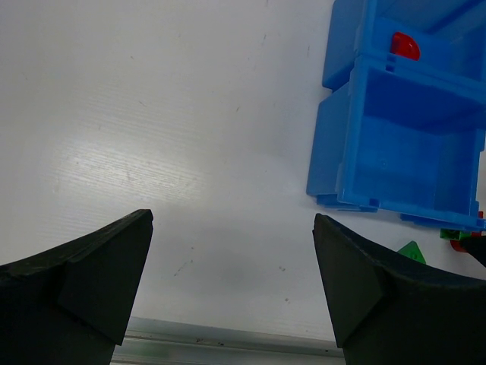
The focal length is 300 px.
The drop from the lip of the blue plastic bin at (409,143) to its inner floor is 109 mm.
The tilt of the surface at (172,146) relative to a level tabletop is 0°.
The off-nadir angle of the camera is 14°.
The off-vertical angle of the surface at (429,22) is 2°.
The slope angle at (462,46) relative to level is 83°.
